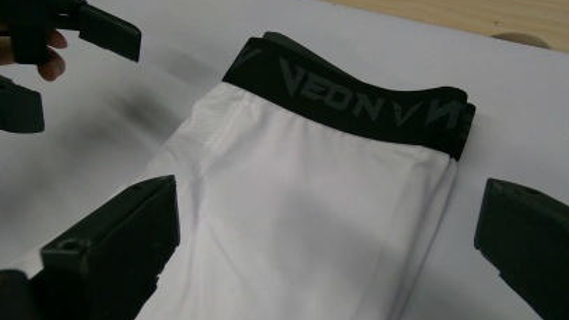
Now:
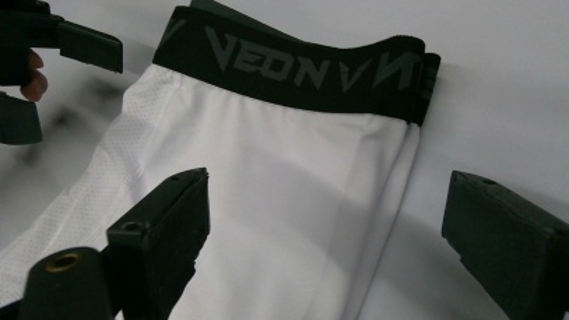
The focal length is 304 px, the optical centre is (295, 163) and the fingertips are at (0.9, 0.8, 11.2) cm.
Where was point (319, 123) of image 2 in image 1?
[374, 149]
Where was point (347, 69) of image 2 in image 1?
[400, 107]
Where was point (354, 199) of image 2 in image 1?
[402, 216]
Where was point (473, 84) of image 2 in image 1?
[500, 132]
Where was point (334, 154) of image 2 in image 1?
[387, 176]
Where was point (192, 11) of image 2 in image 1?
[267, 43]
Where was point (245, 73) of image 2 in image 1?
[310, 100]
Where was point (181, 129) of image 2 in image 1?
[245, 140]
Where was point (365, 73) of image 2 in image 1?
[417, 112]
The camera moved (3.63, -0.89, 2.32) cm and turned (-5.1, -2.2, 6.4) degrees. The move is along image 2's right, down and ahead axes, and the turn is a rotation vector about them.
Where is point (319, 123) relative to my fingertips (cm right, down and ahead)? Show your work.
Same point in image 1: (374, 149)
Lens distortion: small
With the camera's turn undone = (374, 149) rotated by (5.1, 2.2, -6.4) degrees = (384, 112)
Parallax in x = 384 - 319 = 65 px
Pixels from centre = 384 - 295 = 89 px
Depth = (focal length × move right - pixels from centre × move ahead) / parallax = (304 × 3.63 - 89 × 2.32) / 65 = (1103.52 - 206.48) / 65 = 897.04 / 65 = 13.8 cm
Right of the camera = (x - centre x) × depth / focal length = (319 - 295) × 13.8 / 304 = 1.1 cm
Down from the camera = (y - centre y) × depth / focal length = (123 - 163) × 13.8 / 304 = -1.8 cm
From the fingertips = (right, down, depth) - fingertips = (1.1, -1.8, 13.8) - (0.9, 0.8, 11.2) = (0.2, -2.6, 2.6) cm
Is that point where the fingertips would close? no
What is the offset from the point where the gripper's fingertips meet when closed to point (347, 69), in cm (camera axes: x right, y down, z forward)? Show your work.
Same point in image 1: (400, 107)
Lens distortion: small
With the camera's turn undone = (400, 107) rotated by (5.1, 2.2, -6.4) degrees = (407, 65)
Parallax in x = 407 - 347 = 60 px
Pixels from centre = 407 - 295 = 112 px
Depth = (focal length × move right - pixels from centre × move ahead) / parallax = (304 × 3.63 - 112 × 2.32) / 60 = (1103.52 - 259.84) / 60 = 843.68 / 60 = 14.1 cm
Right of the camera = (x - centre x) × depth / focal length = (347 - 295) × 14.1 / 304 = 2.4 cm
Down from the camera = (y - centre y) × depth / focal length = (69 - 163) × 14.1 / 304 = -4.4 cm
From the fingertips = (right, down, depth) - fingertips = (2.4, -4.4, 14.1) - (0.9, 0.8, 11.2) = (1.5, -5.2, 2.9) cm
Is that point where the fingertips would close? no
